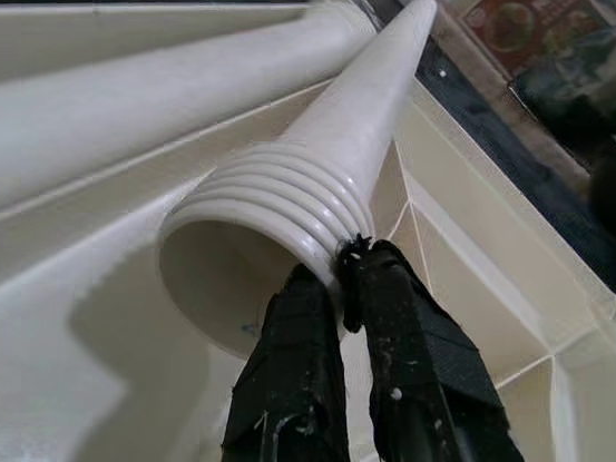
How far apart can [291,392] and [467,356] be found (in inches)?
1.04

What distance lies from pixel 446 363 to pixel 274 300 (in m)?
0.04

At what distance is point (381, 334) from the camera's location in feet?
0.23

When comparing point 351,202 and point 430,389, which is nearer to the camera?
point 430,389

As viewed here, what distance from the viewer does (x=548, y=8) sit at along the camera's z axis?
32.99 inches

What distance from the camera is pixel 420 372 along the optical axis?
6.2 cm

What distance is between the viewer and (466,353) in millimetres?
68

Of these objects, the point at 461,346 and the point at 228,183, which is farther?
the point at 228,183

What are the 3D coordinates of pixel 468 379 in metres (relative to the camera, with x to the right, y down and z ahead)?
(0.022, 0.021, 0.063)

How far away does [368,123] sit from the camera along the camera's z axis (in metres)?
0.15

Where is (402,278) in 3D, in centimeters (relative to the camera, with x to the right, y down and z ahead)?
(1.7, 0.8, 8.0)

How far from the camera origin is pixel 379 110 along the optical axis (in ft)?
0.52

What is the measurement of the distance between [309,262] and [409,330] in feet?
0.09

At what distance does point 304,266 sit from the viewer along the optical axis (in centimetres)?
9.0

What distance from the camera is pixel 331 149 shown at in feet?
0.39

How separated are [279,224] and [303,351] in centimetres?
2.7

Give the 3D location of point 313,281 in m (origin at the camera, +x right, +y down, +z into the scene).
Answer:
(0.001, 0.010, 0.088)

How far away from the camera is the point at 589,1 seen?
0.82 metres

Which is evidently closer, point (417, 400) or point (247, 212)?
point (417, 400)

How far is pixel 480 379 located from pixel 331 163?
0.181 feet

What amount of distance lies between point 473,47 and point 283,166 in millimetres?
894
